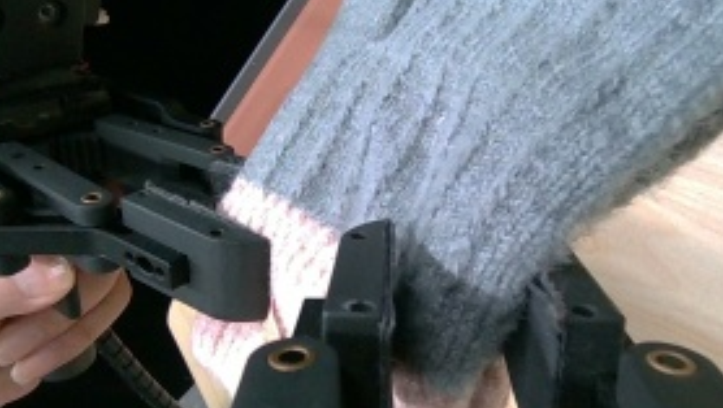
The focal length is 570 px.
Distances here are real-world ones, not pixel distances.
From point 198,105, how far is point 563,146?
71.1 cm

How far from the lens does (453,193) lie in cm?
9.4

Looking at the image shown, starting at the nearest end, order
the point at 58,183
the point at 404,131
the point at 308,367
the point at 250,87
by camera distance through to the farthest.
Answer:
the point at 308,367 → the point at 404,131 → the point at 58,183 → the point at 250,87

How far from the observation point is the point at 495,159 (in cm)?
8.9

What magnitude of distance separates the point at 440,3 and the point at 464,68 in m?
0.022

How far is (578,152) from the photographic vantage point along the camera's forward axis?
0.081m

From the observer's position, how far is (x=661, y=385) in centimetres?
5.7

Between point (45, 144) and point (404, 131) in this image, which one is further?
point (45, 144)

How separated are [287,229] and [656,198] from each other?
19.2 centimetres

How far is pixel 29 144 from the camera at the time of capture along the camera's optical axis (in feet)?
0.569

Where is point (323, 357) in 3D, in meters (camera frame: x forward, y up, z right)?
(0.063, -0.017, -0.004)

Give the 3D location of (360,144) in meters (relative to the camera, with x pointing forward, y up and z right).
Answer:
(0.138, 0.014, 0.000)

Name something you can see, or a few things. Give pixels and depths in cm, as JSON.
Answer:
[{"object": "grey knit", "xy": [568, 110], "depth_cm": 8.2}]

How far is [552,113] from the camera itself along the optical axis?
84 millimetres

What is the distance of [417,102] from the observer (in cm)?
12.9

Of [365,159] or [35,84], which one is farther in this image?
[35,84]

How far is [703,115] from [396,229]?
5.2 cm

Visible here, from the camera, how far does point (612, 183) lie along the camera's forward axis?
7.9cm
